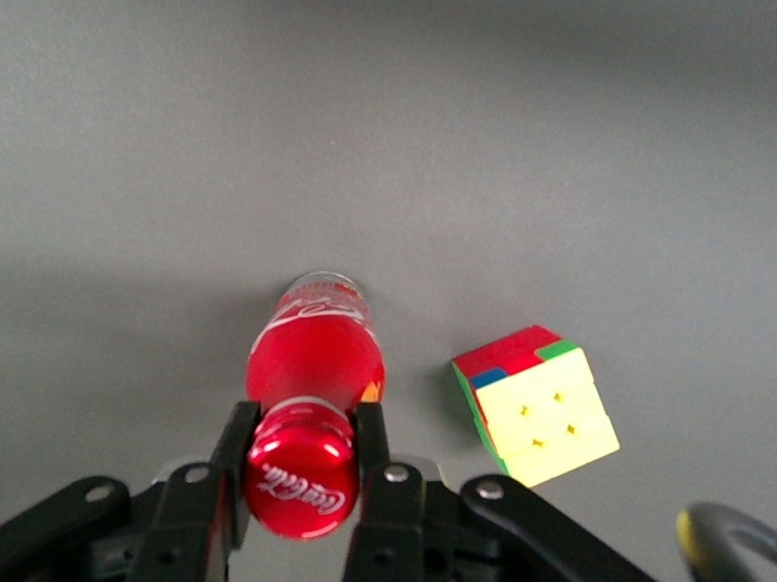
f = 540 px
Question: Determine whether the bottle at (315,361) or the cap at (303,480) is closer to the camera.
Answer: The cap.

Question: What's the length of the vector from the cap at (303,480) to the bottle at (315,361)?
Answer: 2 in.

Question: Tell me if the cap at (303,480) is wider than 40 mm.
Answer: No.

